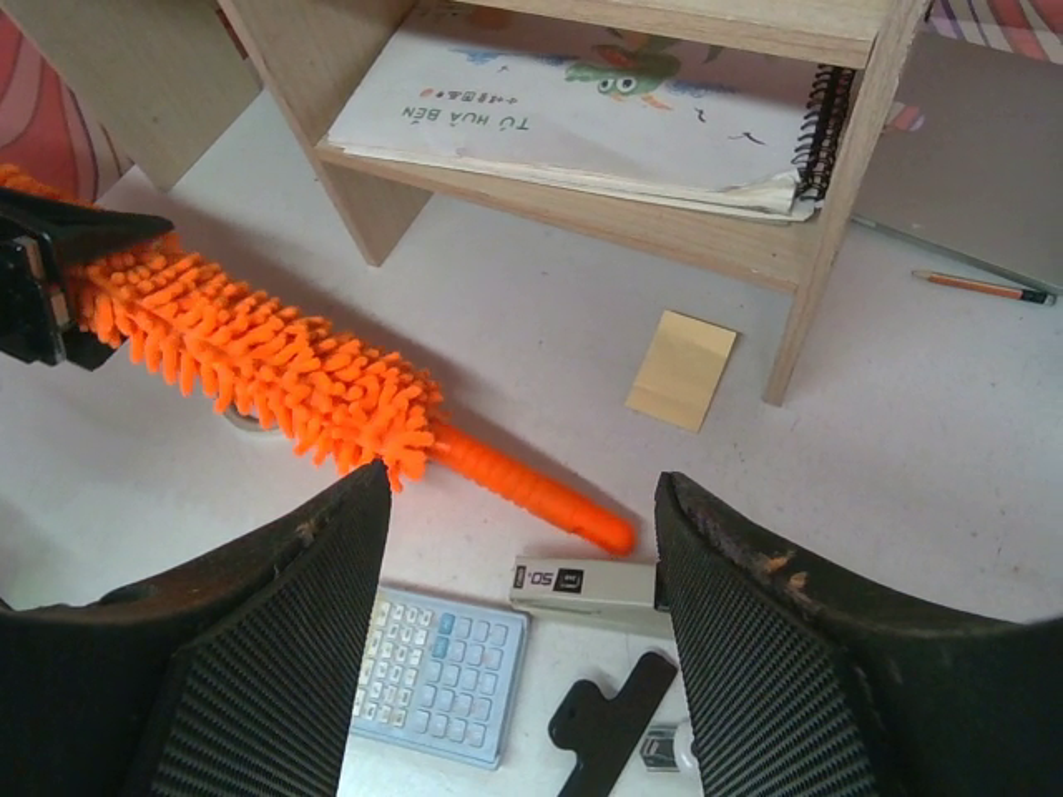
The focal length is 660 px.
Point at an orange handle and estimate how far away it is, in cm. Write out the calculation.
Location: (495, 472)
Edge pixels: (436, 441), (633, 544)
Apparent size = √((633 - 436)² + (544 - 441)²) = 222 px
Actual size ≈ 12.9 cm
Depth = focal length × actual size / apparent size = 660 × 12.9 / 222 = 38.4 cm
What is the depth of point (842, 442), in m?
0.41
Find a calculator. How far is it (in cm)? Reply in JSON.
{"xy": [440, 660], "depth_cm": 36.7}
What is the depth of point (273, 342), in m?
0.38
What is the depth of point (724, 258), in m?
0.34
